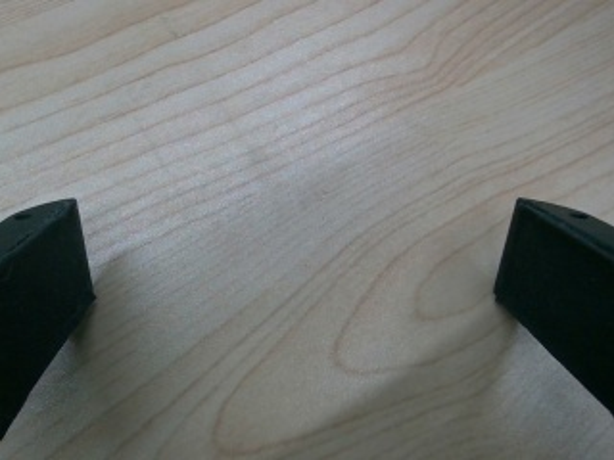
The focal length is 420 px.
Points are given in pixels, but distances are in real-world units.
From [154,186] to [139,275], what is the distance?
0.026m

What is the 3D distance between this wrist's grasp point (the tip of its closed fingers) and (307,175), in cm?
2.1

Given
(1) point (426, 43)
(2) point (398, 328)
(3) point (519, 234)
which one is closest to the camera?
(3) point (519, 234)

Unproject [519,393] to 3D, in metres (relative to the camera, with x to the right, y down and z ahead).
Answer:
(0.053, 0.042, 0.110)

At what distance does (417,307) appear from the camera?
115 millimetres

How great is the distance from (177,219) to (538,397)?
10.6cm

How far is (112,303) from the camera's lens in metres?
0.106

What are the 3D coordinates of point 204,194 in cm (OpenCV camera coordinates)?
(-3.0, -1.0, 11.9)

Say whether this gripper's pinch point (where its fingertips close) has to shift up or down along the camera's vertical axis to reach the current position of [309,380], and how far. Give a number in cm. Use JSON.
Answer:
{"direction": "down", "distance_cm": 4.3}

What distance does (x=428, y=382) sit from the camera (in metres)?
0.109

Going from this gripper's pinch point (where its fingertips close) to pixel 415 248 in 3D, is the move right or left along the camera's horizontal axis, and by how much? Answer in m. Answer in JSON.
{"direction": "right", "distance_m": 0.036}

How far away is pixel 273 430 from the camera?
0.329ft

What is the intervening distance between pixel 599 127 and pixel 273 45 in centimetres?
10.9

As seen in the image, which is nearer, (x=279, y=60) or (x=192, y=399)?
(x=192, y=399)

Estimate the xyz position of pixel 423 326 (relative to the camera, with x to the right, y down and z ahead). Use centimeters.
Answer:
(3.0, 2.6, 11.3)

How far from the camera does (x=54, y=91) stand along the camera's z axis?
0.407ft

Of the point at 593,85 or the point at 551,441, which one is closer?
the point at 551,441

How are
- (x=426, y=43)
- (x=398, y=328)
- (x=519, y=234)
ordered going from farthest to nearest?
1. (x=426, y=43)
2. (x=398, y=328)
3. (x=519, y=234)

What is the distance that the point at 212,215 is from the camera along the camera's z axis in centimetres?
11.7

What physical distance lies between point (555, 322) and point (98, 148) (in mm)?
122

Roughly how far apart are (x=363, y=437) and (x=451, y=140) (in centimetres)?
9.0

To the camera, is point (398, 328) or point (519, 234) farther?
point (398, 328)

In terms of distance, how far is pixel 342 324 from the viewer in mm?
111

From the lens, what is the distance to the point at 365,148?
0.426 ft

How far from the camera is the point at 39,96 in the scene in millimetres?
123

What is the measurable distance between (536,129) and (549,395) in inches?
3.16

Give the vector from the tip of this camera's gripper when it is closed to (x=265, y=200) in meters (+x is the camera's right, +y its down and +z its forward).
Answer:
(-0.007, -0.004, 0.013)
